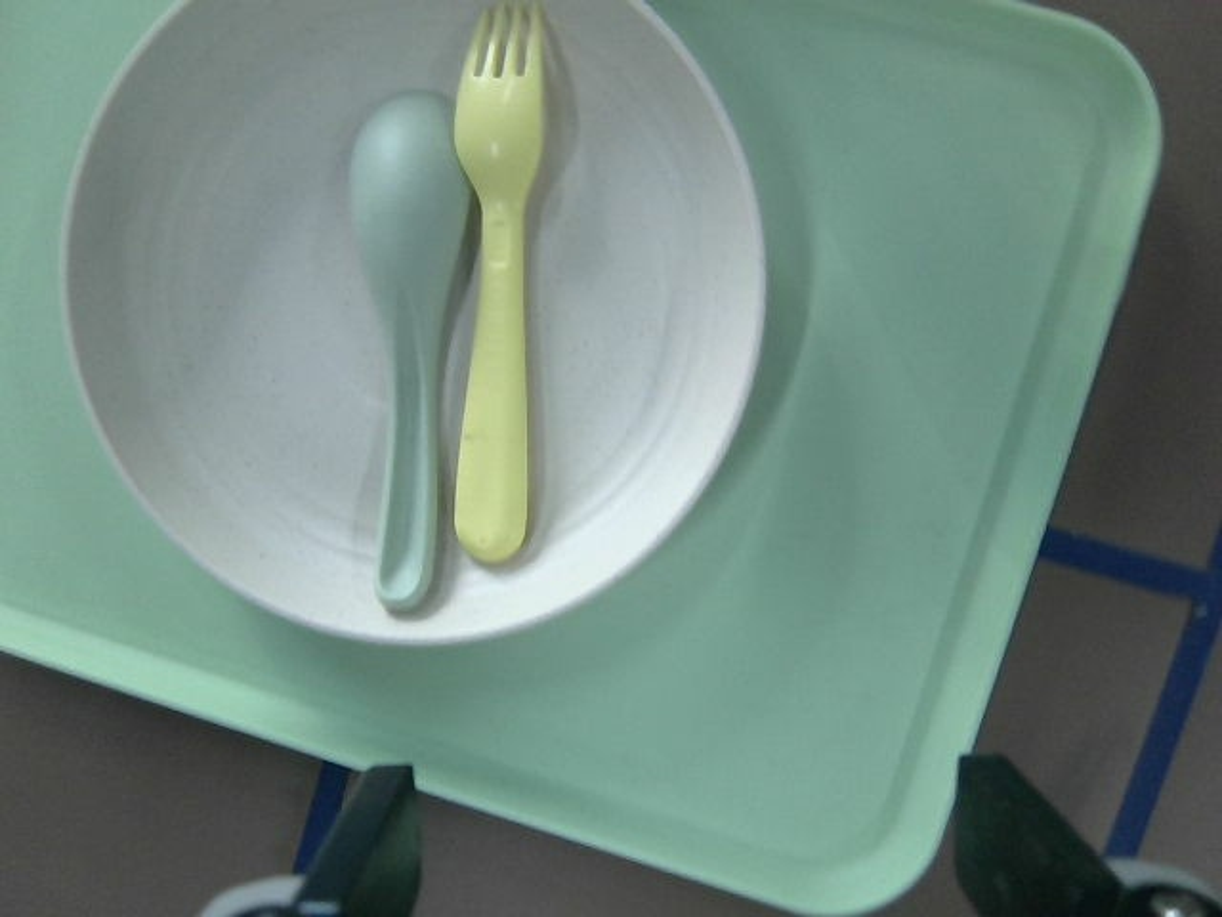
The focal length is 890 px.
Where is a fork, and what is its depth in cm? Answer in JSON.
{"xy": [499, 113], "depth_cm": 25.0}
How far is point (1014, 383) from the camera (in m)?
0.263
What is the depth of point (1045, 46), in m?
0.254
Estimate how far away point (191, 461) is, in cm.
26.0
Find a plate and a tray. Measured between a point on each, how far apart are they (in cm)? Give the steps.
Plate: pixel (231, 348), depth ≈ 26.7 cm
Tray: pixel (749, 721), depth ≈ 27.3 cm
Difference in the image plane ≈ 19.4 cm
Depth difference = 27.3 - 26.7 = 0.6 cm
Total distance = √(difference in the image plane² + depth difference²) = √(19.4² + 0.6²) = 19.4 cm
